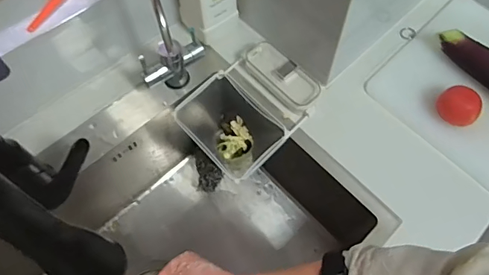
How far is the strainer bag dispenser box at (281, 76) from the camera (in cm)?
70.7
